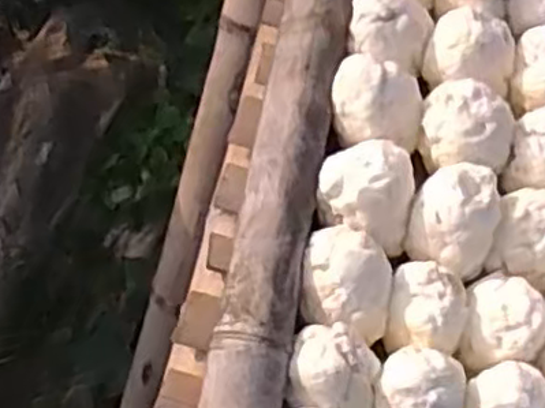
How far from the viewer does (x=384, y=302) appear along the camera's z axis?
0.65 meters

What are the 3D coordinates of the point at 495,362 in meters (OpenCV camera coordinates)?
(0.167, 0.120, 0.658)

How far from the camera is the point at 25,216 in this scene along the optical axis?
142.8 cm

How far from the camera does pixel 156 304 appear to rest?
1.11 meters

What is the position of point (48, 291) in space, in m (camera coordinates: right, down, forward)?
(-0.360, 0.141, 1.355)

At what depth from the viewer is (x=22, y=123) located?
1.49 metres

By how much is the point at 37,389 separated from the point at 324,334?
2.724 feet

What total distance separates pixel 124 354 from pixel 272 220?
73.7 cm

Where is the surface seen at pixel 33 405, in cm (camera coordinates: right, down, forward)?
(-37.8, 32.0, 132.3)

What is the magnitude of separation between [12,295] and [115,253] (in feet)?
0.59

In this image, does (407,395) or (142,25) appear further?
(142,25)

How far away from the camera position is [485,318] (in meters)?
0.66

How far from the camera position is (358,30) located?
0.72m

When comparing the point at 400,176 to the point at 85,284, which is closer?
the point at 400,176

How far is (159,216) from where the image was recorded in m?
1.40

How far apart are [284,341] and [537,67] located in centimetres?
31.8

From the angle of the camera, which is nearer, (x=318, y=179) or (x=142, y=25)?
(x=318, y=179)

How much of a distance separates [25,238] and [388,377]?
0.93 meters

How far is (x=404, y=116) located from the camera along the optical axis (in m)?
0.72

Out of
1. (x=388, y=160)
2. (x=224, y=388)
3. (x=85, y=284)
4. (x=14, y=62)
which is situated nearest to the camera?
(x=224, y=388)

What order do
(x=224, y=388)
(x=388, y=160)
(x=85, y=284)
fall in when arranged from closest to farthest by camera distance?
(x=224, y=388), (x=388, y=160), (x=85, y=284)

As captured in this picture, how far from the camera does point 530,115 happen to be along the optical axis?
0.72 meters

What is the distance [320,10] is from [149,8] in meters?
0.92
